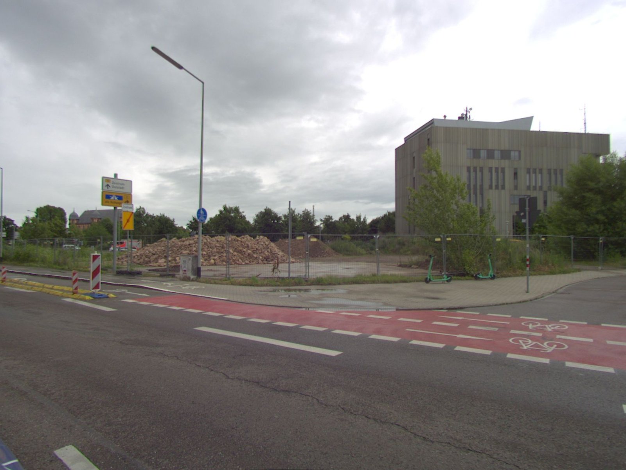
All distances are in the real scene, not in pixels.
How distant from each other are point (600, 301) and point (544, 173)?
262ft

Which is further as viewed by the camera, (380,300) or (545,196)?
(545,196)

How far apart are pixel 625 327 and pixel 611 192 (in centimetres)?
2896

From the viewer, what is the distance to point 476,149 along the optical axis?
77559 mm

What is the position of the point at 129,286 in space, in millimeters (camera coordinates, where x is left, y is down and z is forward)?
(7071, 1926, 14589)

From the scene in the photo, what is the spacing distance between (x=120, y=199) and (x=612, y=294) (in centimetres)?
2128

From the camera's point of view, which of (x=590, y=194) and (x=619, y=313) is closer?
(x=619, y=313)

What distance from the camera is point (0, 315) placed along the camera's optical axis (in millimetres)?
7819

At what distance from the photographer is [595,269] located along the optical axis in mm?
25332

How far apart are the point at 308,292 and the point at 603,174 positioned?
30.2 metres

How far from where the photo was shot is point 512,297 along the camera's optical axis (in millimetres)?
12248

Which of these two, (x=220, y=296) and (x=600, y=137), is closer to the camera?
(x=220, y=296)

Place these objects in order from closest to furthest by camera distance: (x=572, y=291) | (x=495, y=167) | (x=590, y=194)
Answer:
(x=572, y=291), (x=590, y=194), (x=495, y=167)

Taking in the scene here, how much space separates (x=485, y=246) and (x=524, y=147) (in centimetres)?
6928

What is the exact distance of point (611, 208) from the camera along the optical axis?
31328 mm

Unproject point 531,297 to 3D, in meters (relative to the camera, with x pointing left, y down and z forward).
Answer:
(-6.74, 1.87, 12.57)

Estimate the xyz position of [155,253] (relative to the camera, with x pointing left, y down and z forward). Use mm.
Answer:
(12184, 1408, 29472)

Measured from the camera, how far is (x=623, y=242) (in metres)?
29.9

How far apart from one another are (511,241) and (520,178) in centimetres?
6256

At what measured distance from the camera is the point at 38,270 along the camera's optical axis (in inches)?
957

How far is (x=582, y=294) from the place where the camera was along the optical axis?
13178mm

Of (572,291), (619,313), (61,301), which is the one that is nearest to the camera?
(619,313)

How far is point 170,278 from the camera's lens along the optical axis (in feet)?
56.3
